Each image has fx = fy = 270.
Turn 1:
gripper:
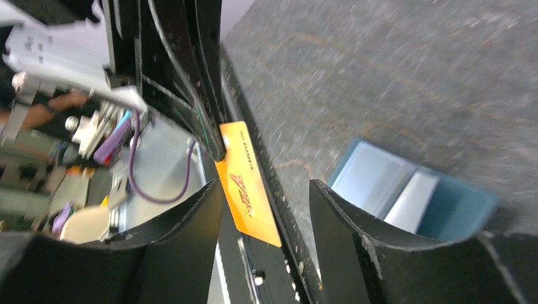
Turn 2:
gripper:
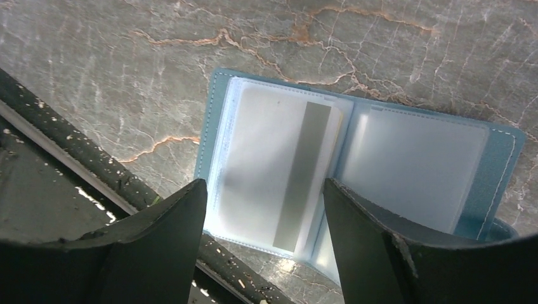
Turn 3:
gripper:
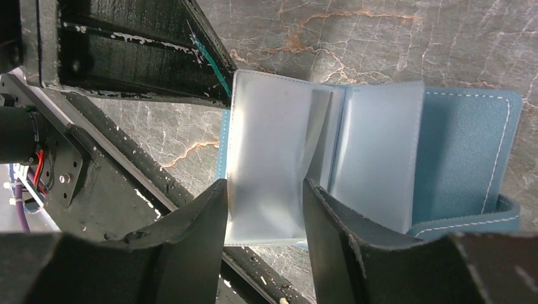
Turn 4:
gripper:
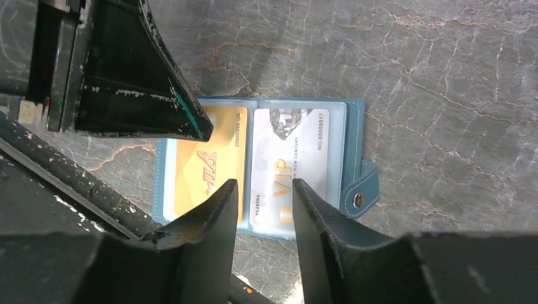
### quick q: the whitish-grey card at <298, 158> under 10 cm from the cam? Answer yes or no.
no

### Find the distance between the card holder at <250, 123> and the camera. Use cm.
20.2 cm

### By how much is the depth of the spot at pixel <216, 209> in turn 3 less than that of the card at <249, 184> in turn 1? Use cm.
6.8 cm

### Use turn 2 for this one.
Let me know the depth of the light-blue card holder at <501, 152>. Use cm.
12.7 cm

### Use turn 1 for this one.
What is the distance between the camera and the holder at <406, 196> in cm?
25.3 cm

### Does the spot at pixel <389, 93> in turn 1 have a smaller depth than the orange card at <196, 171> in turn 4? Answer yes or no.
no

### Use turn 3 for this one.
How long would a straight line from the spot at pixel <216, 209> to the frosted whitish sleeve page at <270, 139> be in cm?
4.9 cm

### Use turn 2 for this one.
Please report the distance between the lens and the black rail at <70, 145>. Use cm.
20.5 cm

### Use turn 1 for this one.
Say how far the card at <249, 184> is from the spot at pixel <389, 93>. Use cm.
22.6 cm

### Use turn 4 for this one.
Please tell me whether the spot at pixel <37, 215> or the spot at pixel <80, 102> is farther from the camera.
the spot at pixel <37, 215>

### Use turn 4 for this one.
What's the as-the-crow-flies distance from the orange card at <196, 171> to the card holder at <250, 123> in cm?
5.4 cm

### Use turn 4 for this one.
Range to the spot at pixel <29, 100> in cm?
10.8 cm

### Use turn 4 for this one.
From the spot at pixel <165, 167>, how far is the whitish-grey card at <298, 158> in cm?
10.5 cm

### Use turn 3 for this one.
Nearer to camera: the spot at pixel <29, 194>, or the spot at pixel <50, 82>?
the spot at pixel <50, 82>

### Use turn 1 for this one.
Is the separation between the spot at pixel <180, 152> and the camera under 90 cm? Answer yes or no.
yes

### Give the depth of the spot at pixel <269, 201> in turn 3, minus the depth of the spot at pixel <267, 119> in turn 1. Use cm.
-31.6 cm

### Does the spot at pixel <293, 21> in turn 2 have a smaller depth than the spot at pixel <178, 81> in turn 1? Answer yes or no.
yes

